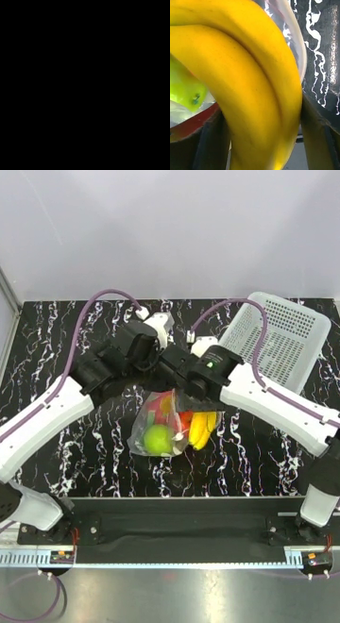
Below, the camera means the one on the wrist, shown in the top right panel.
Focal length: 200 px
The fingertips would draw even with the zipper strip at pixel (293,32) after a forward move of 0.177 metres.
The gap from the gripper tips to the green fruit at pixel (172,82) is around 0.131 metres.
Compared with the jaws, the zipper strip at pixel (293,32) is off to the right.
